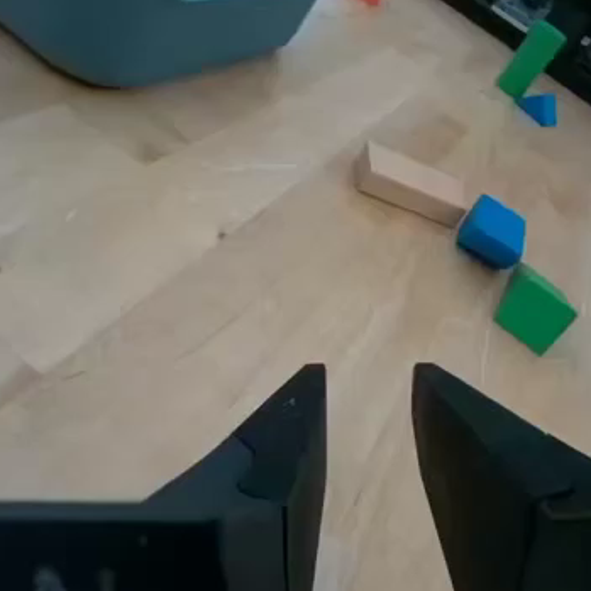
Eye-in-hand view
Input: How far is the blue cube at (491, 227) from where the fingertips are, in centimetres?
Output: 20.0
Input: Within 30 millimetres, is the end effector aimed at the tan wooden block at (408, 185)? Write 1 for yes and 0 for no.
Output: 0
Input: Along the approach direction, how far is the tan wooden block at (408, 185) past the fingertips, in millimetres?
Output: 195
